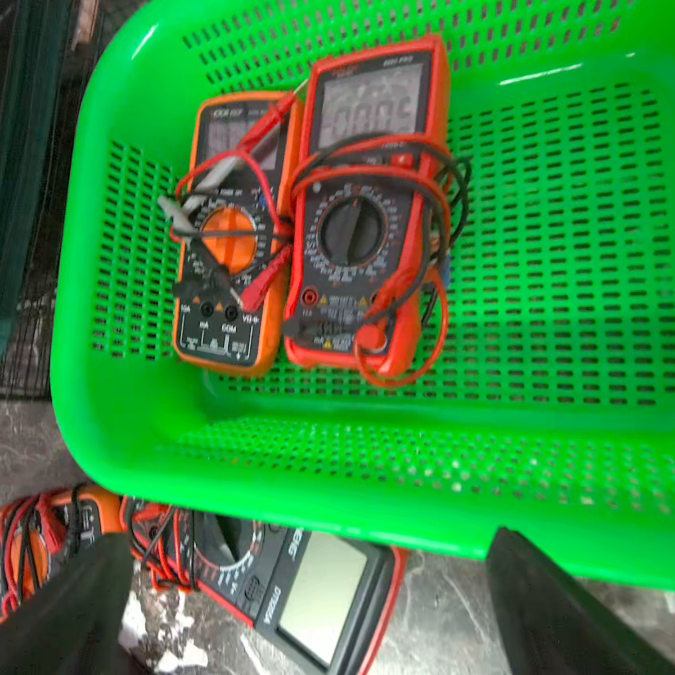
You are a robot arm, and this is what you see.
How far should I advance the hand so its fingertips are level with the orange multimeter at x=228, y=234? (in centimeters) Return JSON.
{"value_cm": 17.6}
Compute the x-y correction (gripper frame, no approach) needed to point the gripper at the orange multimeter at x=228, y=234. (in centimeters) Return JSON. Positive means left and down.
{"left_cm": 5.1, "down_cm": -3.7}
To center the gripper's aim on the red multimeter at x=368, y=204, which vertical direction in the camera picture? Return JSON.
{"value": "up"}
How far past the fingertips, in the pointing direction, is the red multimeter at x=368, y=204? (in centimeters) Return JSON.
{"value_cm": 14.8}
